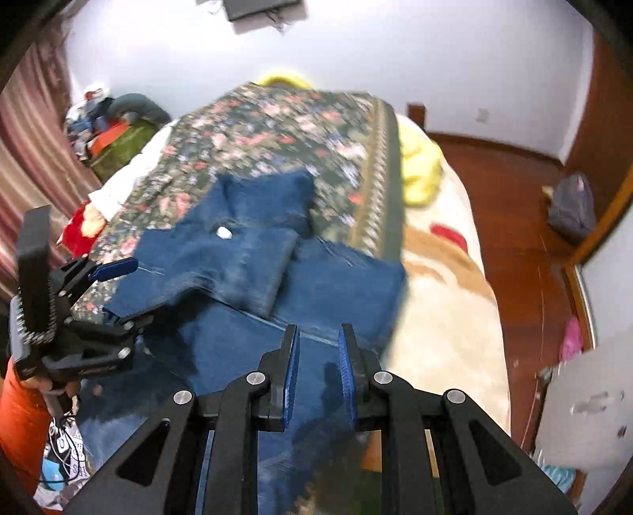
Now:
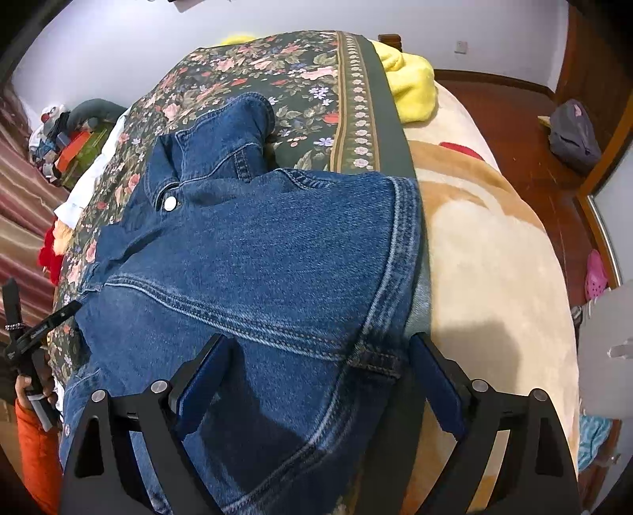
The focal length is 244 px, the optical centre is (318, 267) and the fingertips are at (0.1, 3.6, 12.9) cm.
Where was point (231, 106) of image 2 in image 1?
[286, 176]
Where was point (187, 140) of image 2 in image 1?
[245, 189]
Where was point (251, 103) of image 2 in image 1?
[303, 180]
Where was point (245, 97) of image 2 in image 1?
[299, 172]
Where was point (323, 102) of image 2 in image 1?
[351, 182]
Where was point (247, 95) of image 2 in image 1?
[300, 170]
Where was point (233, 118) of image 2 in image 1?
[288, 187]
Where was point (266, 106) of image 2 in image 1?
[312, 182]
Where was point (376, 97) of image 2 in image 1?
[391, 187]
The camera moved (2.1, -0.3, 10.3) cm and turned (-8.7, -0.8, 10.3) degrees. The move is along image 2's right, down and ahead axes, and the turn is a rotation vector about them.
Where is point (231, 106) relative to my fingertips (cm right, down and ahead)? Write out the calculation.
Match in image 1: (286, 176)
Lens distortion: too large to triangulate
Depth: about 18.9 cm
Right of the camera: about -8.6 cm
Down from the camera: about -15.7 cm
Offset = (right, down, depth) - fingertips = (-8.6, -15.7, 18.9) - (0.1, 3.6, 12.9) = (-8.7, -19.3, 6.0) cm
Would the fingertips close on that exact spot? no
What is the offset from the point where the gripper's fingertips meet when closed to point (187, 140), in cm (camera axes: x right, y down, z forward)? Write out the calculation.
Match in image 1: (245, 189)
Lens distortion: too large to triangulate
Depth: about 22.6 cm
Right of the camera: about -15.3 cm
Down from the camera: about -14.7 cm
Offset = (right, down, depth) - fingertips = (-15.3, -14.7, 22.6) - (0.1, 3.6, 12.9) = (-15.4, -18.3, 9.7) cm
Would the fingertips close on that exact spot? no
